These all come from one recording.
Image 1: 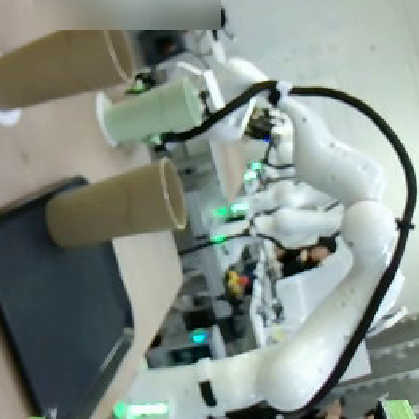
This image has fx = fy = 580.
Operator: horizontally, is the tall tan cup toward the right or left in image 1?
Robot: left
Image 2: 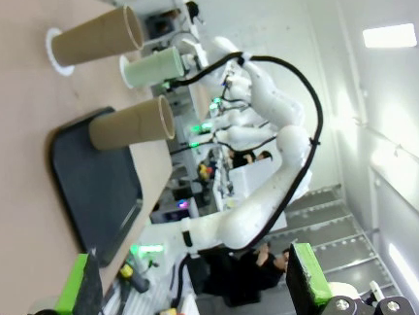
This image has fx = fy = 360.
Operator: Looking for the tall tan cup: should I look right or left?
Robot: left
